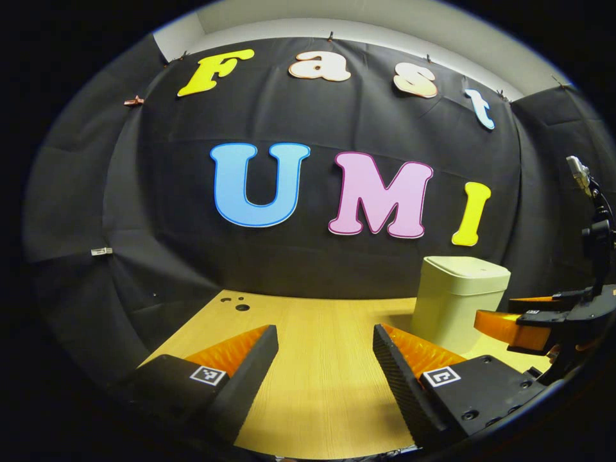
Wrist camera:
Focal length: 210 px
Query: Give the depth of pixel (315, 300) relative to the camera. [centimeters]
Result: around 79.1 centimeters
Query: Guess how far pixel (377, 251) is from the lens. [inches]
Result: around 27.5 inches
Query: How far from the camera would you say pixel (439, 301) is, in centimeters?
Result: around 36.6 centimeters
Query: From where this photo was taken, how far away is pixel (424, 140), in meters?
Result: around 0.599 meters
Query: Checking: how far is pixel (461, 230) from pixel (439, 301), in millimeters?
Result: around 436 millimeters
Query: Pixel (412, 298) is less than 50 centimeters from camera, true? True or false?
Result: false
